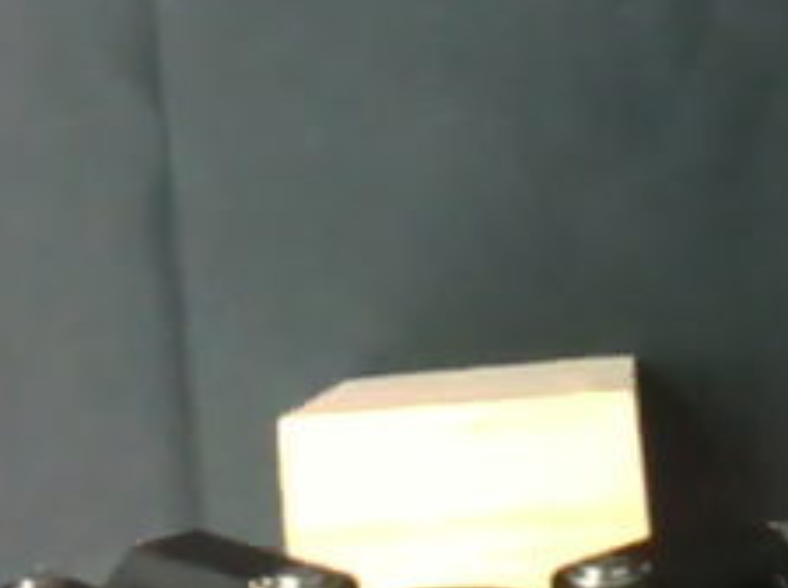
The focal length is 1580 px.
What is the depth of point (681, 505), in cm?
31.6
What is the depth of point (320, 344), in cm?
32.7
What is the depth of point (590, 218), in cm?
32.3
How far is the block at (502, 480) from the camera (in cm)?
26.9
